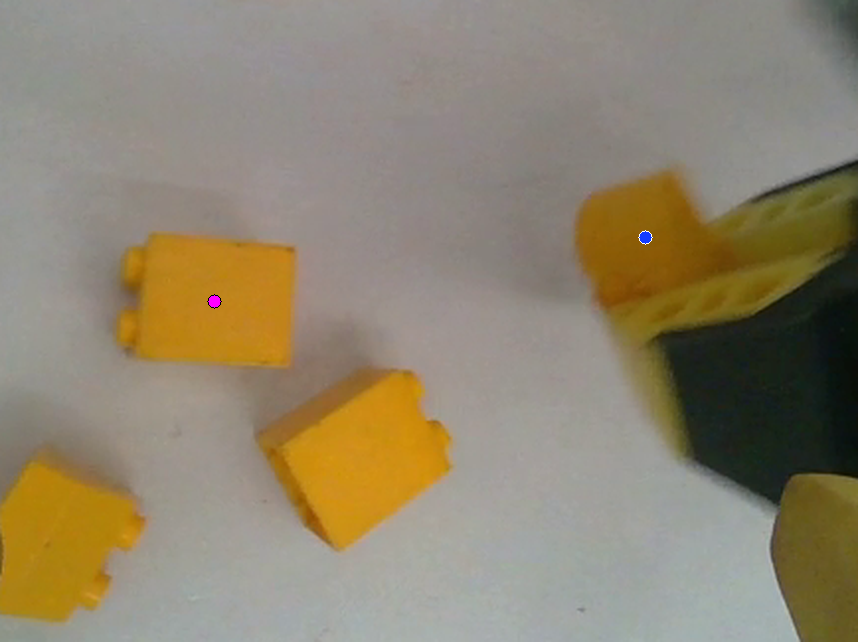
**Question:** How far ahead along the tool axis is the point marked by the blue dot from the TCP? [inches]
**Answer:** 4.3 inches

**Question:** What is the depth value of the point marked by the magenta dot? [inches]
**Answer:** 7.6 inches

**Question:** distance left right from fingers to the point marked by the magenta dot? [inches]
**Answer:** left 1.6 inches

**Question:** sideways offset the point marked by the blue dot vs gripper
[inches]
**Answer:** right 2.7 inches

